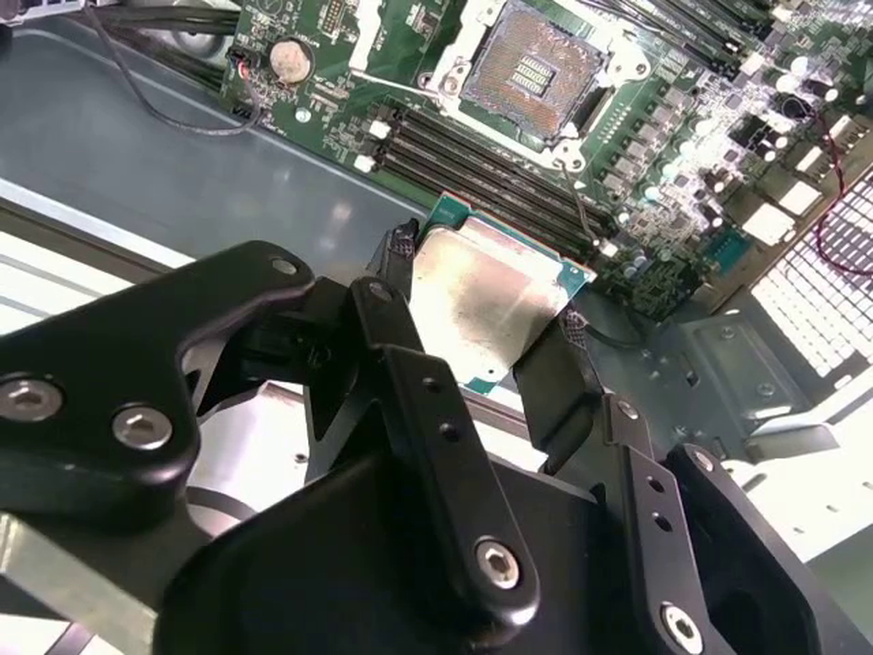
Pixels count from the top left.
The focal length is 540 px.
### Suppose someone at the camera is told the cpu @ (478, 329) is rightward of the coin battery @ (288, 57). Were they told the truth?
yes

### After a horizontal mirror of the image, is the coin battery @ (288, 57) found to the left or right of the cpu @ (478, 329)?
right

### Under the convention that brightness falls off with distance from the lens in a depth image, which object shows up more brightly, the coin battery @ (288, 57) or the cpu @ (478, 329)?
the cpu

